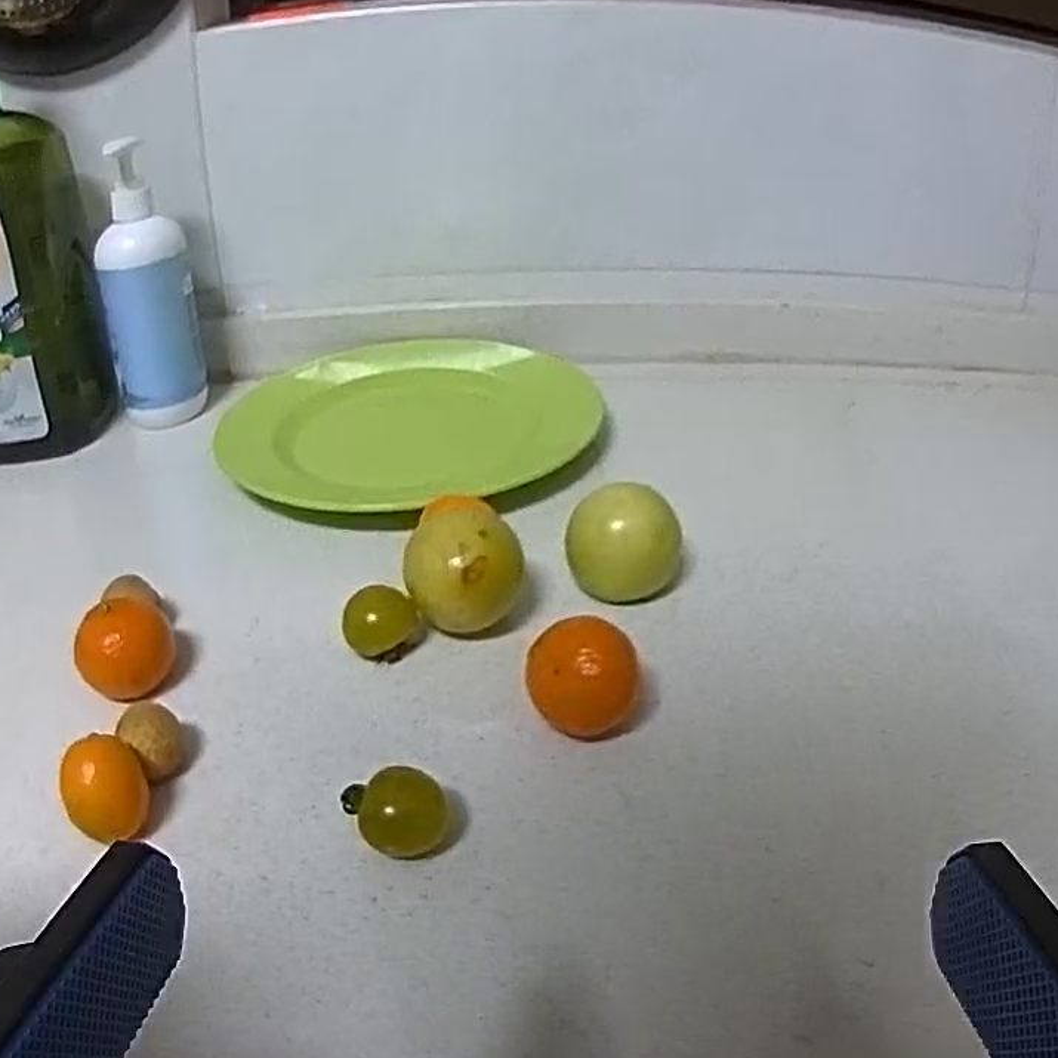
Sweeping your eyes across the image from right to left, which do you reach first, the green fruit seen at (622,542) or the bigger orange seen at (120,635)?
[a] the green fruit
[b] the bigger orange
a
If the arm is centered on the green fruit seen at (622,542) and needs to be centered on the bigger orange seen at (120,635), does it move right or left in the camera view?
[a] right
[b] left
b
